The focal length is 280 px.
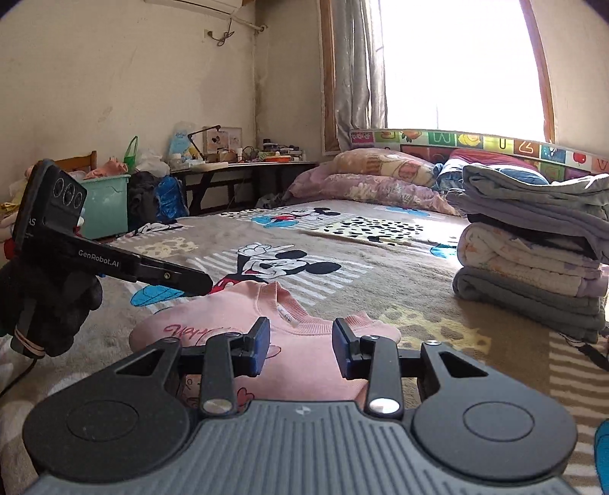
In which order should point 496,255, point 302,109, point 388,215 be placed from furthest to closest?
point 302,109 → point 388,215 → point 496,255

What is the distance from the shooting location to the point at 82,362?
224 millimetres

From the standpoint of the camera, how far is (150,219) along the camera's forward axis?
4.252ft

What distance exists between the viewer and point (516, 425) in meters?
0.039

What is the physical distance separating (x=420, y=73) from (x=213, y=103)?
155.8 centimetres

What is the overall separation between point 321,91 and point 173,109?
3.633 ft

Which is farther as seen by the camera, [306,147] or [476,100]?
[306,147]

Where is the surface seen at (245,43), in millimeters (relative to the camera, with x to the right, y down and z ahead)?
(-502, -1933, 2012)

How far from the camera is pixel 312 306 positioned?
0.363 metres

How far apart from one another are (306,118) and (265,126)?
44.7 centimetres

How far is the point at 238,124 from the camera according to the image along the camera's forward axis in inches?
86.78

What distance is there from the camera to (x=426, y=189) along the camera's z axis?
115.0 centimetres

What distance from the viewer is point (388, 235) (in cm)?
71.5

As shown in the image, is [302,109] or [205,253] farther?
[302,109]

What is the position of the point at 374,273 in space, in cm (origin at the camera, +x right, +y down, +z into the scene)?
(12.3, 2.7, 46.5)

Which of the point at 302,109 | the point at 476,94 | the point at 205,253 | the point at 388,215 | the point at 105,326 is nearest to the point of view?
the point at 105,326

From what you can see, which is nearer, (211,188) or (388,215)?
(388,215)

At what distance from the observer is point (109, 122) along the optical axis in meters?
1.383

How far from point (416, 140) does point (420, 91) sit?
33.2 cm

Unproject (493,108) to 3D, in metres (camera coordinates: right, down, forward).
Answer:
(1.110, -0.852, 1.182)

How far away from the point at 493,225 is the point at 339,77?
1.737 meters

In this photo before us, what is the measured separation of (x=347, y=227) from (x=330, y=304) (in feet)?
1.639

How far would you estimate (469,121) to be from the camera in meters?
1.305
